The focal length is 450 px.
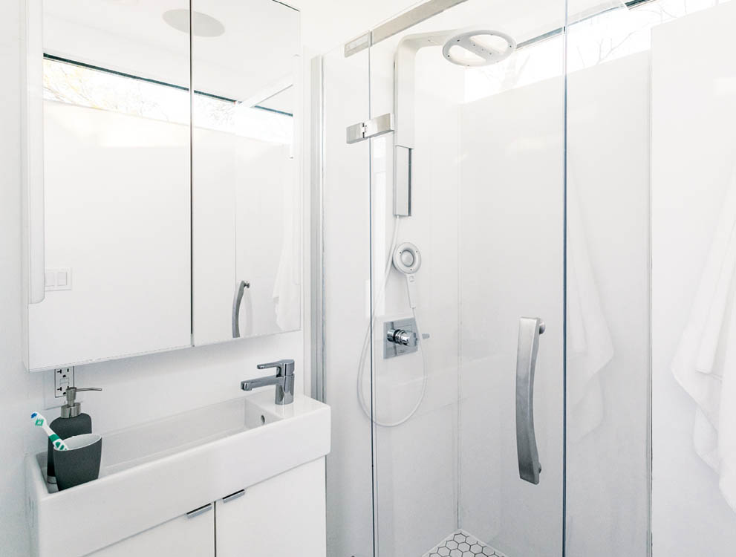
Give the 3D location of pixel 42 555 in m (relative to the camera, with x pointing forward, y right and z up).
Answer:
(0.88, -0.64, -0.55)

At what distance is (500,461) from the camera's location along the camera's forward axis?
4.07ft

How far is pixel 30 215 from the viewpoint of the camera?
3.35ft

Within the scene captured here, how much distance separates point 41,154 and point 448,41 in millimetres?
1073

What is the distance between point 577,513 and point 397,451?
568 millimetres

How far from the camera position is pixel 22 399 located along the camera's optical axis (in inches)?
43.4

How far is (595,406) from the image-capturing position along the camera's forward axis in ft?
3.63

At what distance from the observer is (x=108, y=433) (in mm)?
1201

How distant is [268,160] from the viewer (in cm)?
146

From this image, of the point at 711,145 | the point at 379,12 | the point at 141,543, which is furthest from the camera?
the point at 379,12

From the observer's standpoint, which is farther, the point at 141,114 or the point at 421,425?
the point at 421,425

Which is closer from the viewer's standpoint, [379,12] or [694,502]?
[694,502]

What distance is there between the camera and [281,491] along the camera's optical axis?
4.11ft

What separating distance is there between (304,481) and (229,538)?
0.24 metres

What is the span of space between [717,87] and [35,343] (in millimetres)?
1865

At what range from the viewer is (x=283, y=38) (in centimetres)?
146

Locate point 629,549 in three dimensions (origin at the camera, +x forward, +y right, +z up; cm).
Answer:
(111, 65, -67)

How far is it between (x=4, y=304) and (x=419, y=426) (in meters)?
1.18

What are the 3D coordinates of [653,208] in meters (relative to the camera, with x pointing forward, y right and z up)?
(1.32, 0.84, 0.21)

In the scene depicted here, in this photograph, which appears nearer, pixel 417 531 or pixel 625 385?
pixel 625 385

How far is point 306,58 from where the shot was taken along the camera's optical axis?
160 centimetres

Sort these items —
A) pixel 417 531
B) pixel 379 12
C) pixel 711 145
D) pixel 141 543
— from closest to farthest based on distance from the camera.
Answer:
pixel 141 543 < pixel 711 145 < pixel 417 531 < pixel 379 12

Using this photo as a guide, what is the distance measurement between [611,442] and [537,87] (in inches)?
35.5
